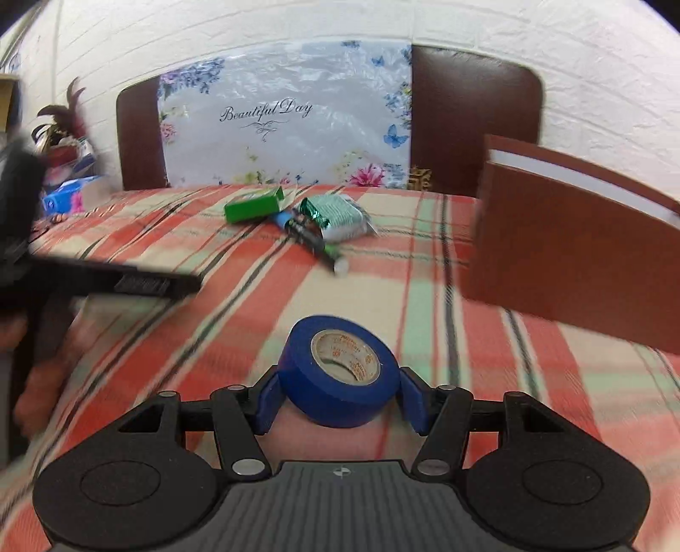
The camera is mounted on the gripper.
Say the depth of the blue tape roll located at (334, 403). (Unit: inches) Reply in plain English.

The distance between the lens and the blue tape roll located at (334, 403) is 4.3 in.

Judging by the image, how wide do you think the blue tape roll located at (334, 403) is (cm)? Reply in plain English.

The true width of the blue tape roll located at (334, 403) is 4.7 cm.

